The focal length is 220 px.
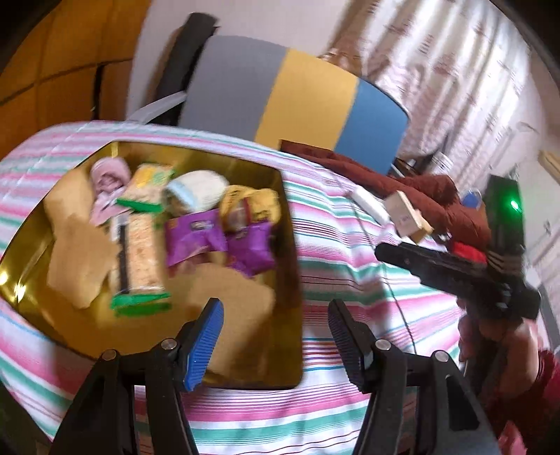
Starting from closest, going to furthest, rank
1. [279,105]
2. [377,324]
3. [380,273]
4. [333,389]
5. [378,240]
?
[333,389] → [377,324] → [380,273] → [378,240] → [279,105]

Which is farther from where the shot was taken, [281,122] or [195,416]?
[281,122]

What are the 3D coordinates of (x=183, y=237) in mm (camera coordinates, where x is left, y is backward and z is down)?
(86, -190, -7)

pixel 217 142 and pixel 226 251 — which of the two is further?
pixel 217 142

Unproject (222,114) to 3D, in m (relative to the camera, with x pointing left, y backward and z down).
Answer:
(0.239, -0.822, -0.586)

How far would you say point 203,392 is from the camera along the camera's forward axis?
12.8cm

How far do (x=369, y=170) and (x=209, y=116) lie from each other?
0.723 meters

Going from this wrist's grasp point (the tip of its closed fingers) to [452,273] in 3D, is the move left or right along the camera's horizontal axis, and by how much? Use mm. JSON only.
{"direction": "right", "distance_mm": 120}

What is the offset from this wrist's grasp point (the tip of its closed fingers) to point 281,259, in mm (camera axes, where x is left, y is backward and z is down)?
(-6, -76, -20)

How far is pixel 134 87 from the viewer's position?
33.38 inches

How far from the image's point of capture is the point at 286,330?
0.153 m

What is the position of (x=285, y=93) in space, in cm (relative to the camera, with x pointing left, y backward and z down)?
(-4.3, -79.2, -67.4)

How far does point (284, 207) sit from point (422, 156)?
1434mm

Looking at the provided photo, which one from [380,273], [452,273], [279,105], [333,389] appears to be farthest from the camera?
[279,105]

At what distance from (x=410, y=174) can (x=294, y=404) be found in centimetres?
132.6

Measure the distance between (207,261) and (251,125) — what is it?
85.9 centimetres

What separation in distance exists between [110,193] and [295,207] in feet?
0.870

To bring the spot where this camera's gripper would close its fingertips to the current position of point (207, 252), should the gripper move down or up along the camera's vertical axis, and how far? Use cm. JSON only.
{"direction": "up", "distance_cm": 2.6}

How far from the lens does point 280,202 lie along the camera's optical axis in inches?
10.25

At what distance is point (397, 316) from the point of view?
9.73 inches

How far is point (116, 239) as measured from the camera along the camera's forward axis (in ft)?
0.533

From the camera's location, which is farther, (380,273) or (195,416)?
(380,273)

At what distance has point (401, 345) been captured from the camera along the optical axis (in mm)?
214

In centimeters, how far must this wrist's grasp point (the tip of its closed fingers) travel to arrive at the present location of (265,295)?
2.8

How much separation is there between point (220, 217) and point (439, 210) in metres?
0.588

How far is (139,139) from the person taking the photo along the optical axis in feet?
1.110

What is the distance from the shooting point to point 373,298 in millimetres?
261
